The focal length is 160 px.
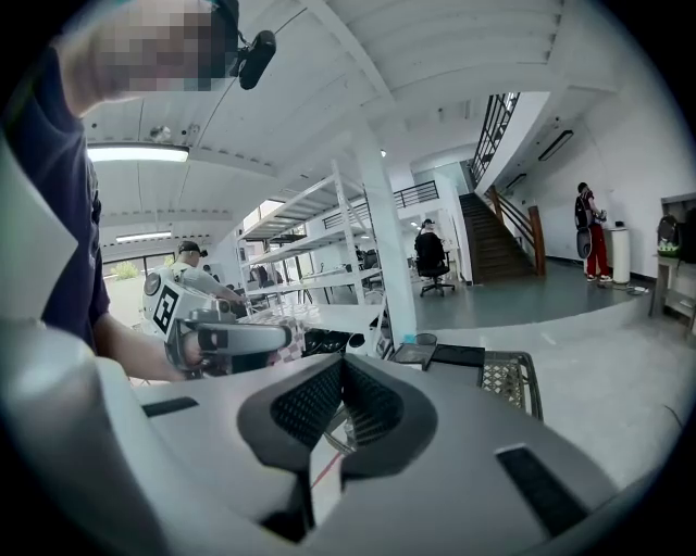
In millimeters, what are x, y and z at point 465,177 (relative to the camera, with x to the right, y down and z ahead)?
(5338, -4388, 5806)

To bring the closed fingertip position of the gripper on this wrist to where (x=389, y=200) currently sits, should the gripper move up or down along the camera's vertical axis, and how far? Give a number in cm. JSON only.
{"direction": "up", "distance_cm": 76.1}

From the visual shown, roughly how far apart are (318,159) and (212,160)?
52.77 inches

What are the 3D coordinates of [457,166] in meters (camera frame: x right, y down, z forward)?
(5.121, -5.054, 5.993)

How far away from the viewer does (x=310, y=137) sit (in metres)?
1.73

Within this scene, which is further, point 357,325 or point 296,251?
point 296,251

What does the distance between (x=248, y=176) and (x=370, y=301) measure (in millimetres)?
2684

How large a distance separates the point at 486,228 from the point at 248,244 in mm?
7438

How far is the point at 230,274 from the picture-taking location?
15.127 ft

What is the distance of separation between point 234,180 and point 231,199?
66.8cm

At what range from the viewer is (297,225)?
232.0cm

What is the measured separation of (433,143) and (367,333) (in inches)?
284.63

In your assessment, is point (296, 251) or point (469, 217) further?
point (469, 217)

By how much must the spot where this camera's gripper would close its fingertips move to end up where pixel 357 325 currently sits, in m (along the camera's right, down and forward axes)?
(0.089, 0.393, 1.286)

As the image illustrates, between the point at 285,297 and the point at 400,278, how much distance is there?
549.3cm

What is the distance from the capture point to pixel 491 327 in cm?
124.6

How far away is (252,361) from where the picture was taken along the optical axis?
0.517 feet

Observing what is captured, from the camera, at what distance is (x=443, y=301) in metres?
2.30

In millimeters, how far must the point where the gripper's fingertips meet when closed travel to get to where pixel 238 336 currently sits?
117

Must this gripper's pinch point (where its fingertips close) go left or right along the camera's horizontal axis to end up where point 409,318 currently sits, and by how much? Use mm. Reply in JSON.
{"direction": "right", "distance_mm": 621}

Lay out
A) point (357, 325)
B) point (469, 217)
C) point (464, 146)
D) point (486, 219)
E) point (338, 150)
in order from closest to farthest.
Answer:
point (357, 325) → point (338, 150) → point (469, 217) → point (486, 219) → point (464, 146)

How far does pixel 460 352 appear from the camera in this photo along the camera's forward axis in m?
0.53

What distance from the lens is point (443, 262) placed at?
2.87m

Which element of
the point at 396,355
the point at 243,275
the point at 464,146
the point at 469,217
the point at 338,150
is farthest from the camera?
the point at 464,146

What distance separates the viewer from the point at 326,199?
160.5 cm

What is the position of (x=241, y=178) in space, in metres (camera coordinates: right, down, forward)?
(-1.716, -1.556, 2.158)

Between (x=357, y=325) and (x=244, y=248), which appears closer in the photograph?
(x=357, y=325)
